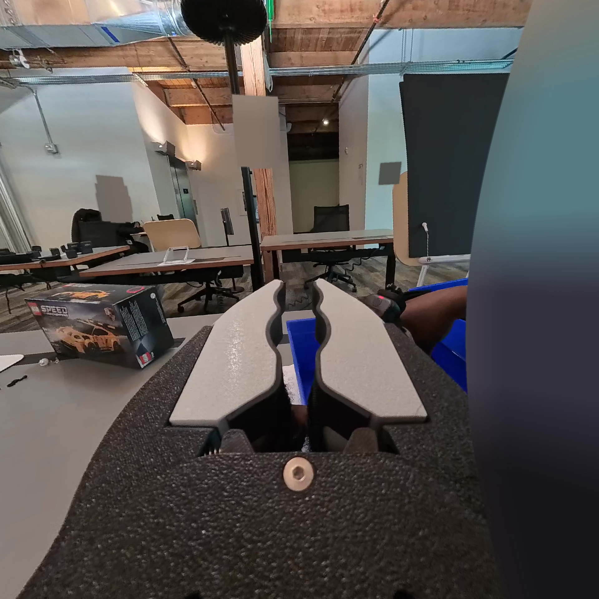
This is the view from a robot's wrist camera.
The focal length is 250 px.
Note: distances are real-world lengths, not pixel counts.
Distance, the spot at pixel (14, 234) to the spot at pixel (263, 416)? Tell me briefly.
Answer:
About 6.36 m, straight-line.
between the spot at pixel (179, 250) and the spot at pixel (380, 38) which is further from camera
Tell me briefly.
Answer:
The spot at pixel (380, 38) lies farther out.
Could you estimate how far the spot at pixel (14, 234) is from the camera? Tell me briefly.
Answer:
Looks like 4.18 m.
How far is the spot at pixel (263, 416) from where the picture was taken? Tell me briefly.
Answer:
Close to 0.07 m.
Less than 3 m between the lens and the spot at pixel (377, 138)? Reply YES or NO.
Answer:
NO
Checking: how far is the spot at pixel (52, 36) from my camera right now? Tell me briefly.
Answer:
I'd say 2.36 m.
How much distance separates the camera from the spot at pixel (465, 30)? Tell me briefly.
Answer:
Around 3.84 m.
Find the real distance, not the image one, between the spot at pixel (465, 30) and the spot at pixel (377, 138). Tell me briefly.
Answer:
~1.86 m
